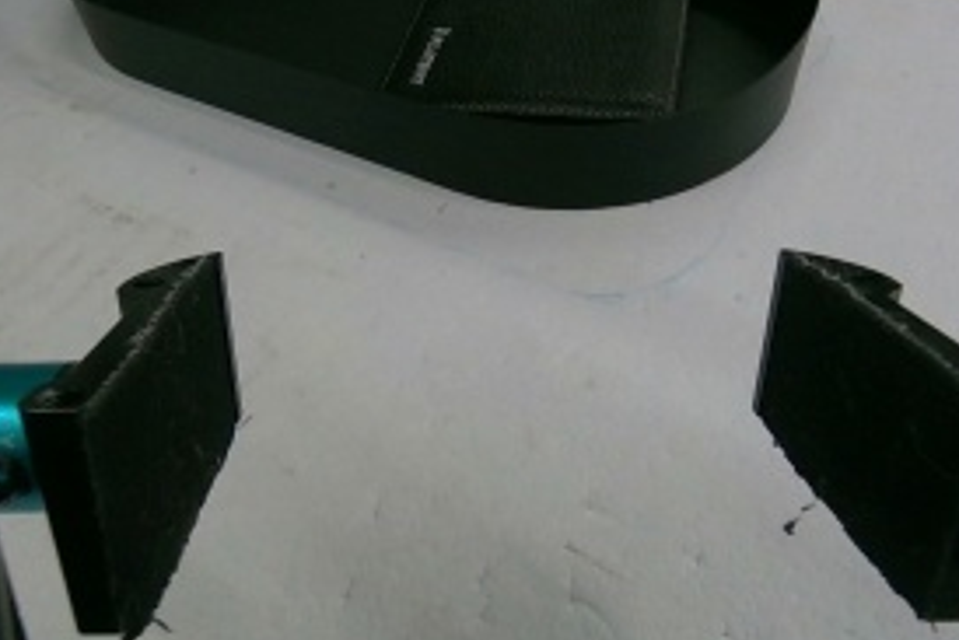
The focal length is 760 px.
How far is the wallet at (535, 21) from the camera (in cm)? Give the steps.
True size ≈ 9.2 cm
Endpoints: (419, 14), (684, 31)
Size in pixels = √((684 − 419)² + (31 − 14)²) = 266 px
Distance from the camera = focal length × true size / size in pixels = 760 × 9.2 / 266 = 26.3 cm
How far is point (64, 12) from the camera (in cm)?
33.2
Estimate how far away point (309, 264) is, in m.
0.220
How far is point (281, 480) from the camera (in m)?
0.176
